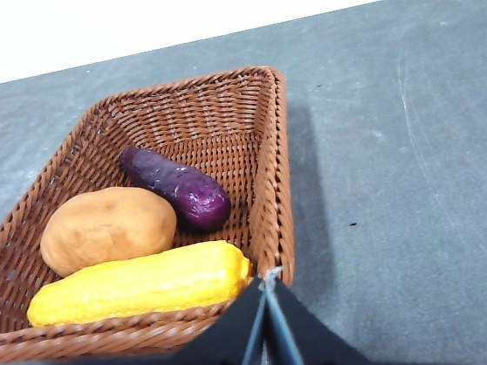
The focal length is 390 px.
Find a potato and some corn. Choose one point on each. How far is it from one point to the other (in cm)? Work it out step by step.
Potato: pixel (116, 223), depth: about 23.5 cm
Corn: pixel (207, 272), depth: about 21.3 cm
Difference in the image plane: about 6.3 cm
Depth difference = 23.5 - 21.3 = 2.2 cm
Total distance = sqrt(difference in the image plane^2 + depth difference^2) = sqrt(6.3^2 + 2.2^2) = 6.7 cm
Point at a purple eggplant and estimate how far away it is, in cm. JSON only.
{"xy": [199, 200], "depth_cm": 26.9}
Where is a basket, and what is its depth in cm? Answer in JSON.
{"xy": [218, 122], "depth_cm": 39.9}
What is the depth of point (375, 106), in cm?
41.0
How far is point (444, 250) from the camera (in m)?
0.258
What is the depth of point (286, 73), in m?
0.515
